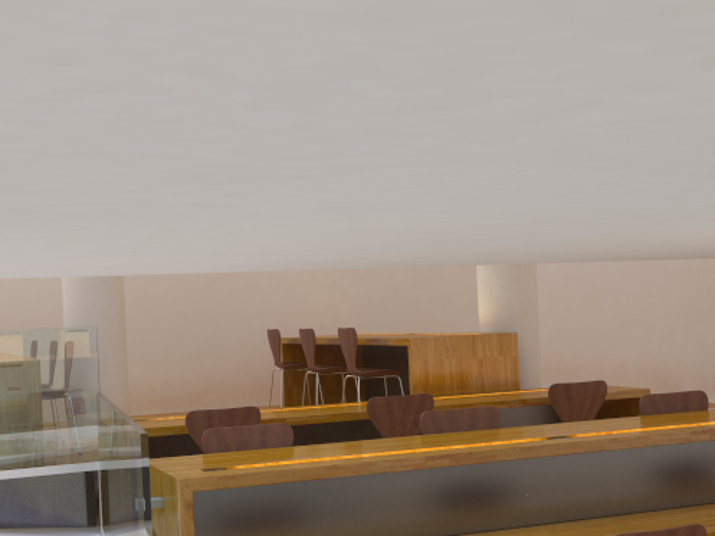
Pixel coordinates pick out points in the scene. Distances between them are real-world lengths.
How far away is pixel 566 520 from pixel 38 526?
3774 mm

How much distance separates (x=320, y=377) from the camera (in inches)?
441

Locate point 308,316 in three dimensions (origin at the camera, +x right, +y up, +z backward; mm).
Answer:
(-437, -447, -11717)

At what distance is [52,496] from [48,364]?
81 cm

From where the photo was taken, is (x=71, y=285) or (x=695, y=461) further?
(x=71, y=285)

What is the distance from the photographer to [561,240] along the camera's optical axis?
6.35 feet

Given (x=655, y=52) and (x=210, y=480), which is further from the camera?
(x=210, y=480)

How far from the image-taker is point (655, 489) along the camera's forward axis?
199 inches

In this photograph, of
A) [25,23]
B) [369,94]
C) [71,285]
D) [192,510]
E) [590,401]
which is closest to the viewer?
[25,23]

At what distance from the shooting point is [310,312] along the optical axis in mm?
11727

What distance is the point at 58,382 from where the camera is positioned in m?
7.41

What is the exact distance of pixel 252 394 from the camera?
11.5 m

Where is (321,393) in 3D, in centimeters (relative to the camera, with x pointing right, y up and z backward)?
(-29, -103, -1058)

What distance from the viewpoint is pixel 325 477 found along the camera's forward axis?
462 cm

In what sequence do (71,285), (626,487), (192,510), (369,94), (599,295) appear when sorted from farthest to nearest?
(599,295) → (71,285) → (626,487) → (192,510) → (369,94)

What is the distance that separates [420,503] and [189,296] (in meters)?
6.89

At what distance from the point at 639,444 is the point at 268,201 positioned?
13.7ft

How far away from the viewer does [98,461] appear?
7.47 meters

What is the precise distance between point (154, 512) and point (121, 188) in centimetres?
413

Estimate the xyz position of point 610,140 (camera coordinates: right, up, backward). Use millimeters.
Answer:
(157, 80, -782)

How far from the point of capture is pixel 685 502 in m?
5.10

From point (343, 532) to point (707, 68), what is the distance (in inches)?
167

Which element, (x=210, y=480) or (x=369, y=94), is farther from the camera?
(x=210, y=480)
